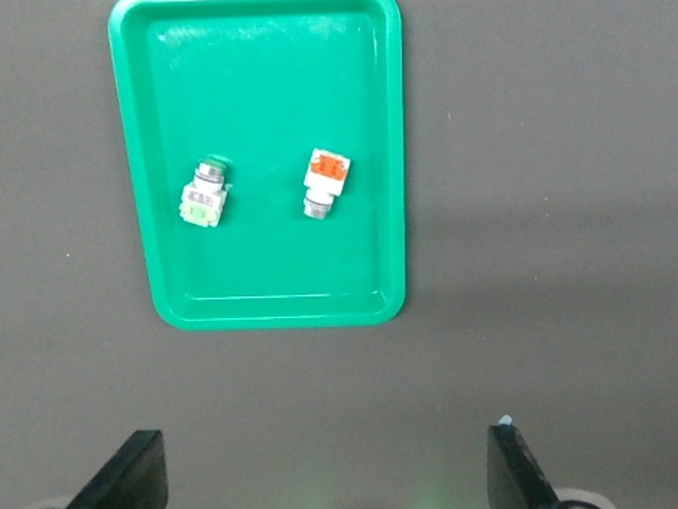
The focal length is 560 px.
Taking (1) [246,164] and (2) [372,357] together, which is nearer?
(1) [246,164]

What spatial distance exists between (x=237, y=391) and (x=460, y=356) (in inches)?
10.14

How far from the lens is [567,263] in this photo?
0.583 meters

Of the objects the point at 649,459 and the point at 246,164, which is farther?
the point at 649,459

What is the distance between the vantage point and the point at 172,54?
21.26 inches

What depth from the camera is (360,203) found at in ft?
1.883

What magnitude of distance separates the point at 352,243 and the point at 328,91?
0.154m

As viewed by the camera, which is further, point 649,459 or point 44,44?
point 649,459

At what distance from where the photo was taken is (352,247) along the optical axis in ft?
1.931

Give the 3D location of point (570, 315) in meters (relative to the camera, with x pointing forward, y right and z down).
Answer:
(0.601, 0.253, 0.067)

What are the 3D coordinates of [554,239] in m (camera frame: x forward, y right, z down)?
(0.576, 0.225, -0.016)

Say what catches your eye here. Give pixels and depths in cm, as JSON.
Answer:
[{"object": "orange-capped white switch", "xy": [325, 182], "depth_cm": 54.8}]

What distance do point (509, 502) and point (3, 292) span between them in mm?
645

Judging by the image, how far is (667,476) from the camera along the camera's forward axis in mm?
657

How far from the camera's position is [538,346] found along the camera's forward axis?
2.014 feet

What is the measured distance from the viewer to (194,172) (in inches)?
22.62

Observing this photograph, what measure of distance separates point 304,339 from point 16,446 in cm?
38.2

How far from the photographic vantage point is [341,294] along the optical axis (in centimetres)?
60.5
